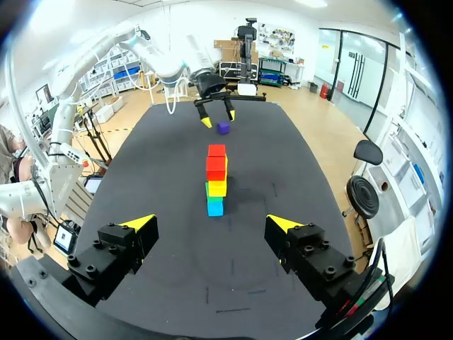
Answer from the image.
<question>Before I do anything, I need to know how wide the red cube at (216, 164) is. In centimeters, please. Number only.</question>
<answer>3</answer>
